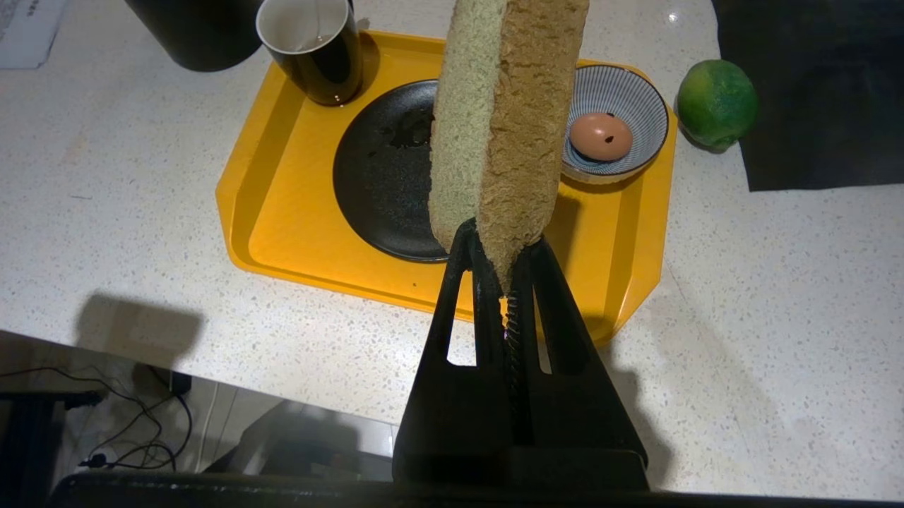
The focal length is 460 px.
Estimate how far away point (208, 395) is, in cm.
130.6
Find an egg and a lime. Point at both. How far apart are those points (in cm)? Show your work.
Egg: at (601, 136), depth ≈ 42.4 cm
Lime: at (717, 103), depth ≈ 42.3 cm
Difference in the image plane ≈ 11.4 cm
Depth difference = 42.4 − 42.3 = 0.1 cm
Straight-line distance = √(difference in the image plane² + depth difference²) = √(11.4² + 0.1²) = 11.4 cm
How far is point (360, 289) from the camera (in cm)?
43.7
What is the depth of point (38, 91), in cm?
56.4
